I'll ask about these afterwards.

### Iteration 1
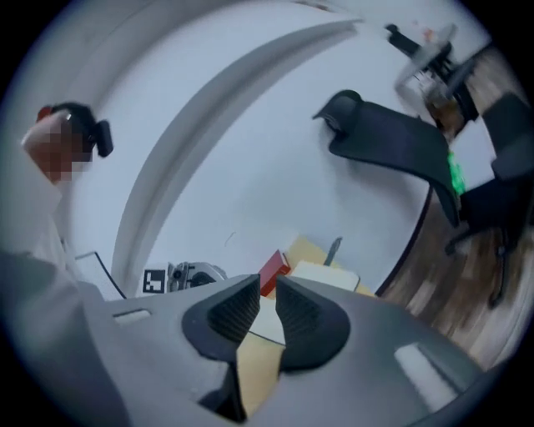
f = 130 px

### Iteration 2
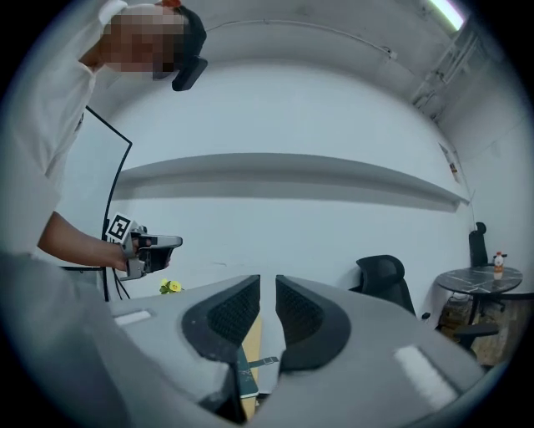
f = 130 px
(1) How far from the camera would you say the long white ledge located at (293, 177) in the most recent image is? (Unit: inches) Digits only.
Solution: 26.3
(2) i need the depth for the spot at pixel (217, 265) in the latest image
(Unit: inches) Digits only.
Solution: 22.4
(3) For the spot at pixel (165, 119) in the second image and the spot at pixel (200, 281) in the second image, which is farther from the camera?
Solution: spot at pixel (165, 119) in the second image
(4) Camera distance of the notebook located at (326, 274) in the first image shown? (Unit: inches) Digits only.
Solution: 9.1
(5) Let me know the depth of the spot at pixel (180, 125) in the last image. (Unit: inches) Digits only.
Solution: 23.5
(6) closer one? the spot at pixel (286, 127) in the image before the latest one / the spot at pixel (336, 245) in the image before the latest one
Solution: spot at pixel (336, 245) in the image before the latest one
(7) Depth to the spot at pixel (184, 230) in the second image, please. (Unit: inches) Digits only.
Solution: 23.9
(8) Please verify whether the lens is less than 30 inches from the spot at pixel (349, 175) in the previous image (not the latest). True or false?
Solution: true
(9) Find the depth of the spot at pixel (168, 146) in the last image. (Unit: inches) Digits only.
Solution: 22.0
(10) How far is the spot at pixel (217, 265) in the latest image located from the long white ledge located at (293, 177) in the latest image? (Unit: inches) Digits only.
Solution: 23.8
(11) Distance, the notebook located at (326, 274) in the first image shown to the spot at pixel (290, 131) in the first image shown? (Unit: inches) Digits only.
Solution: 23.8
